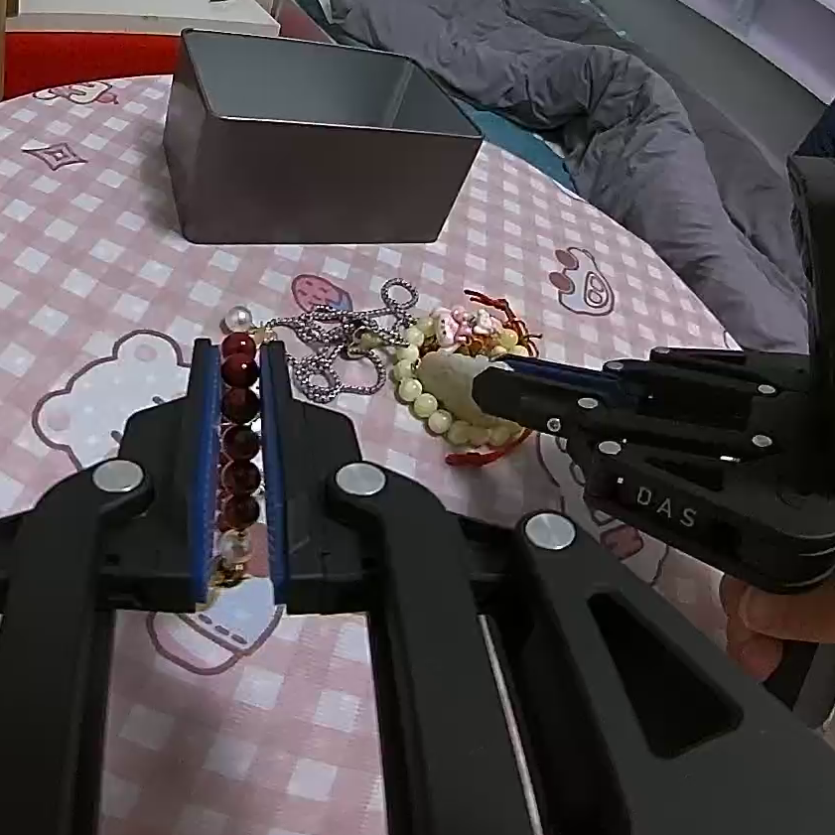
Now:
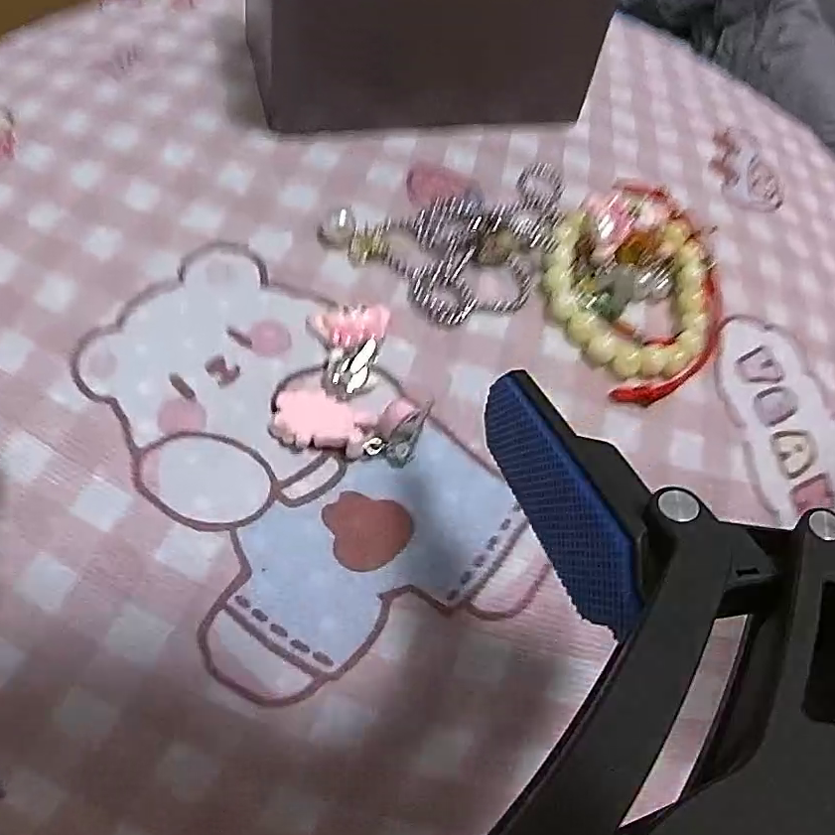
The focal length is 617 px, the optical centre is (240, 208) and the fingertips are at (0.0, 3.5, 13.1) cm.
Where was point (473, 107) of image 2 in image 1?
[350, 226]
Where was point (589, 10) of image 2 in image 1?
[456, 151]
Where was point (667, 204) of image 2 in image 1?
[506, 311]
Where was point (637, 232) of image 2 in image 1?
[476, 336]
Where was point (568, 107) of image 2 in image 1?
[429, 230]
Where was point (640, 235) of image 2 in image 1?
[478, 338]
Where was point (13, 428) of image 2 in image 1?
out of view
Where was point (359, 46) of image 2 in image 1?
[266, 176]
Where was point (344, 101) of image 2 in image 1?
[247, 215]
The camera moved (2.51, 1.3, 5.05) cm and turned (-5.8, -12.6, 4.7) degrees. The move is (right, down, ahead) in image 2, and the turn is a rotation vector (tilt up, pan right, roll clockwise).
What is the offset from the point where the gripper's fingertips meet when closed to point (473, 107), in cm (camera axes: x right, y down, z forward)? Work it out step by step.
Same point in image 1: (350, 226)
Lens distortion: too large to triangulate
Estimated depth ≈ 23.4 cm
Right of the camera ≈ 9.4 cm
Down from the camera ≈ -4.1 cm
From the fingertips = (right, down, depth) - fingertips = (9.4, -4.1, 23.4) - (0.0, 3.5, 13.1) = (9.4, -7.6, 10.3) cm
Would closing now pinch that exact spot? no
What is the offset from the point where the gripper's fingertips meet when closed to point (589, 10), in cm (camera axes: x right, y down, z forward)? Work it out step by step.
Same point in image 1: (456, 151)
Lens distortion: too large to triangulate
Estimated depth ≈ 20.5 cm
Right of the camera ≈ 13.7 cm
Down from the camera ≈ -7.8 cm
From the fingertips = (right, down, depth) - fingertips = (13.7, -7.8, 20.5) - (0.0, 3.5, 13.1) = (13.7, -11.3, 7.4) cm
Would closing now pinch that exact spot? no
